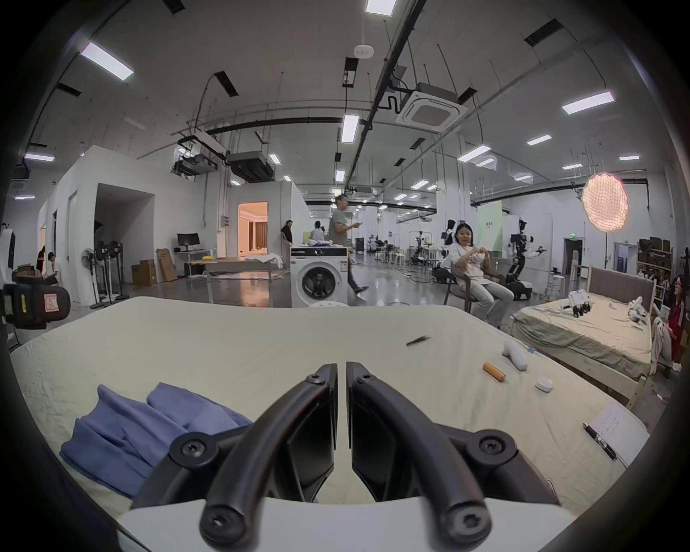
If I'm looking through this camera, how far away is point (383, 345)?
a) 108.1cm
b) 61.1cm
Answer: b) 61.1cm
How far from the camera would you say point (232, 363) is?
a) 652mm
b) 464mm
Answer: b) 464mm
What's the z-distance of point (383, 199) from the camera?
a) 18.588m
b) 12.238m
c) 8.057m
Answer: c) 8.057m
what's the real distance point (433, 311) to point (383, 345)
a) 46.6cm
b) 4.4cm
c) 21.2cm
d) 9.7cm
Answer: a) 46.6cm
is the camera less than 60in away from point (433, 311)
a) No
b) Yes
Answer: b) Yes
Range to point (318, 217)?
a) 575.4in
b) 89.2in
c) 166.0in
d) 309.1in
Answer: d) 309.1in
